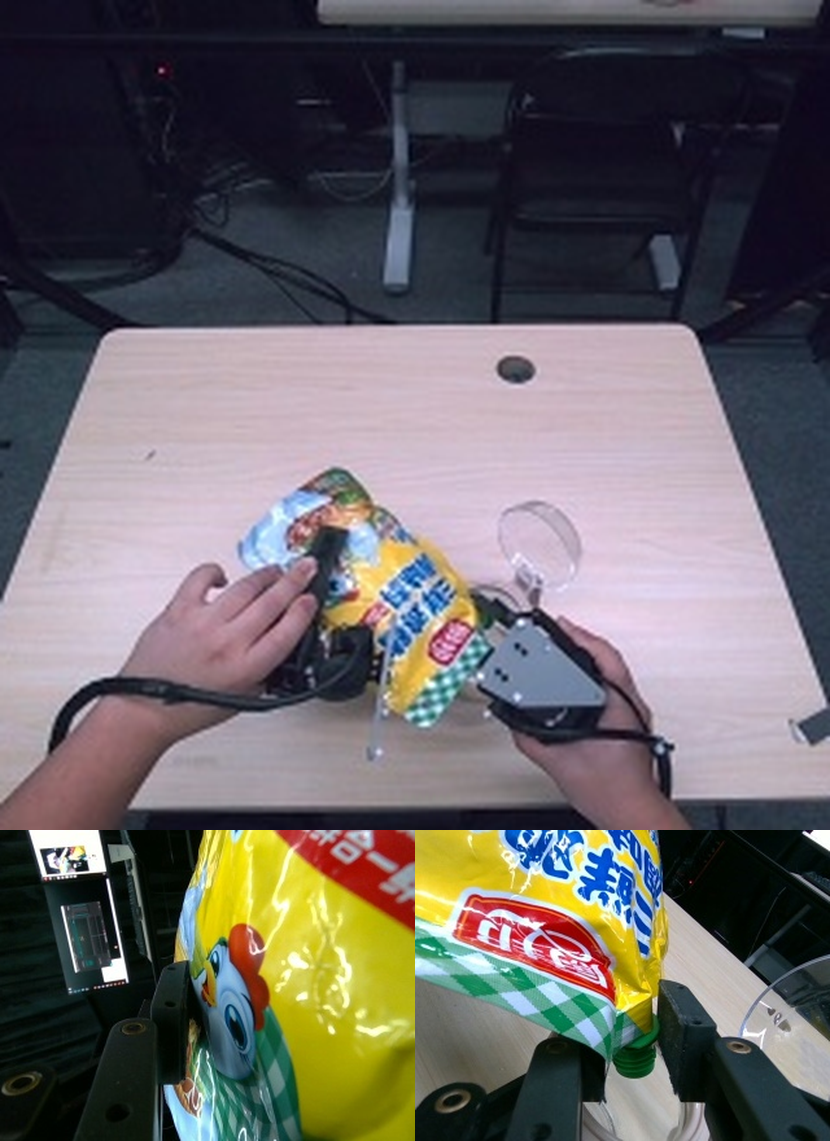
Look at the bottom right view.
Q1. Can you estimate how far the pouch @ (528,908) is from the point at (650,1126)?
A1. 19.7 cm

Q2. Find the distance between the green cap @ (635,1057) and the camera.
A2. 10.7 cm

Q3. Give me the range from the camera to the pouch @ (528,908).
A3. 7.2 cm

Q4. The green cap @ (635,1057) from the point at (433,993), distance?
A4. 17.2 cm

